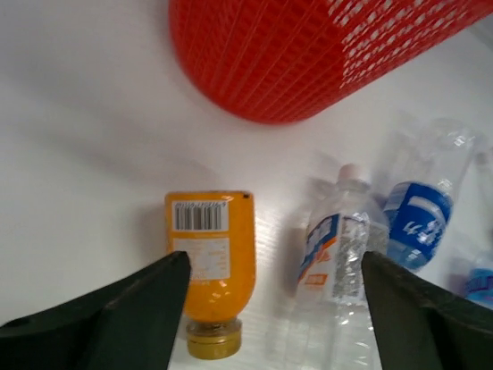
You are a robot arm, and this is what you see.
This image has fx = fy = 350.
Best lateral move for the gripper to clear the white cap at [352, 172]: left.
Side of the gripper the blue-labelled bottle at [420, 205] is on (as seen in the image): right
